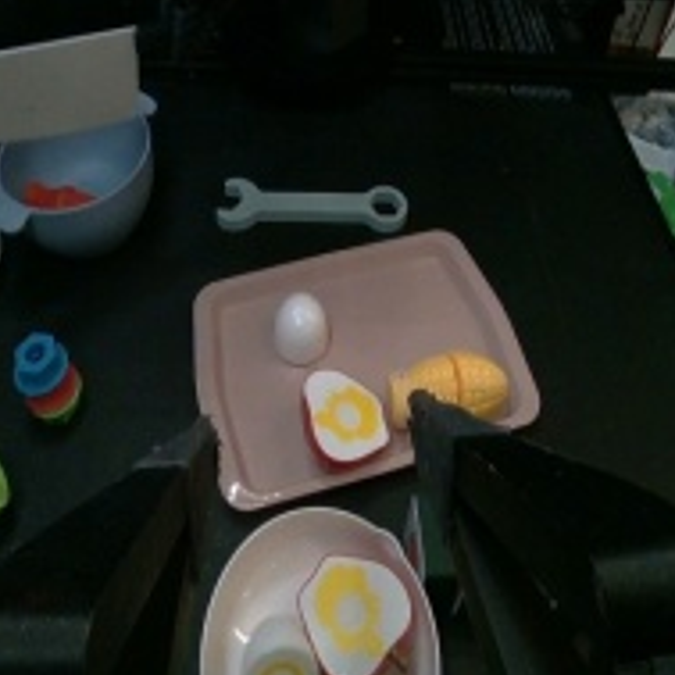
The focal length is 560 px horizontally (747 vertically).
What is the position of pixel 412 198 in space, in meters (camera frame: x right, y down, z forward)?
(0.068, -0.096, 0.518)

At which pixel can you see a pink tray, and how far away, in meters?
(241,366), 0.404 meters

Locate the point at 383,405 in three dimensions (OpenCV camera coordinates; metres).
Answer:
(0.032, 0.035, 0.392)

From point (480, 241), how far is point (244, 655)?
12.89 inches

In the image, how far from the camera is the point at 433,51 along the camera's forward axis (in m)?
0.63

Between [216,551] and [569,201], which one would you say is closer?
[216,551]

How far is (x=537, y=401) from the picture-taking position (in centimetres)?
39.7

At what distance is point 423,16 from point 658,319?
409mm

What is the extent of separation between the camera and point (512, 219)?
1.679 feet

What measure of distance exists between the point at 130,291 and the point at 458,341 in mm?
258

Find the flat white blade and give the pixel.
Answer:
[55, 80]

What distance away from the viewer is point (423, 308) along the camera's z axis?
445 mm

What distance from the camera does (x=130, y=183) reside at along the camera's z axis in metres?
0.42

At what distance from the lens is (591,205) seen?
0.53 m

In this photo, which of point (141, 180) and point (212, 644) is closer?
point (212, 644)

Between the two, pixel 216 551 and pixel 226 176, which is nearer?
pixel 216 551

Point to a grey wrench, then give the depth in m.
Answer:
[312, 208], 0.488 m

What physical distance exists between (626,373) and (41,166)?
0.48m

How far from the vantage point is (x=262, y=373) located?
1.317 ft

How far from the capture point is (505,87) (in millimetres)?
625
